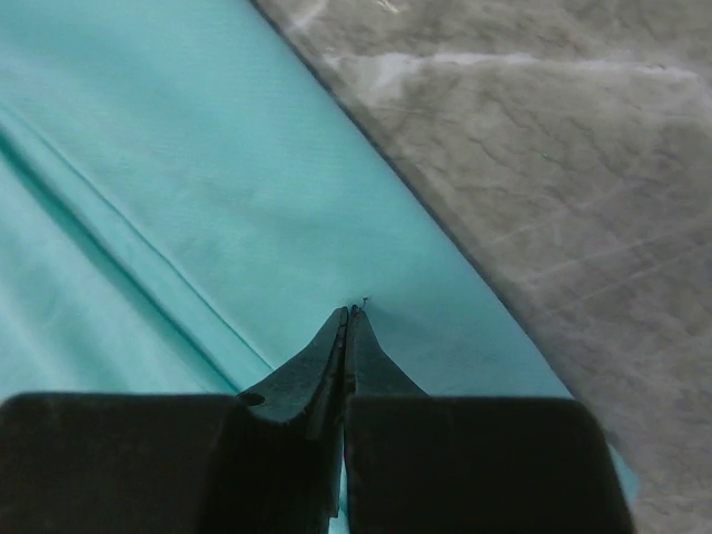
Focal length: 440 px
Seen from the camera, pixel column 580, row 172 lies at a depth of 12.7 cm.
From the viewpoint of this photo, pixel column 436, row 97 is 12.7 cm away.
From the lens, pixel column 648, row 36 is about 11.1 cm away.
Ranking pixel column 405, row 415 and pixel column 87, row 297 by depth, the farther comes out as pixel column 87, row 297.
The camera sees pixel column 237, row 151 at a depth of 14.3 cm.
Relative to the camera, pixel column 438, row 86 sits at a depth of 12.6 cm.
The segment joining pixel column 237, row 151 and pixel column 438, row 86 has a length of 6.7 cm.
